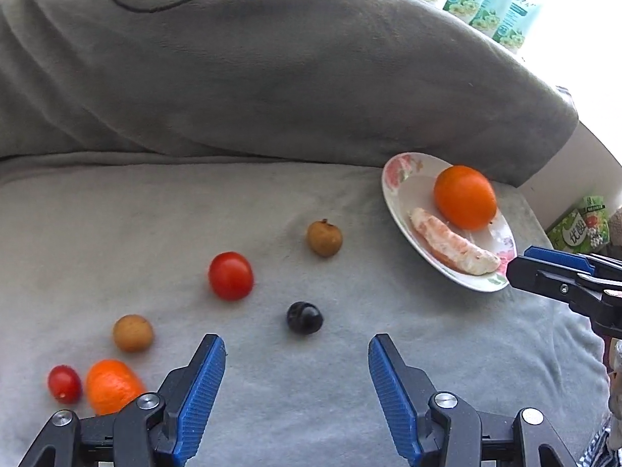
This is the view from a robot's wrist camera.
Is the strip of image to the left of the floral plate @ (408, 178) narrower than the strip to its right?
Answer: no
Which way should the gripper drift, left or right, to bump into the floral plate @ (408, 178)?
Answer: right
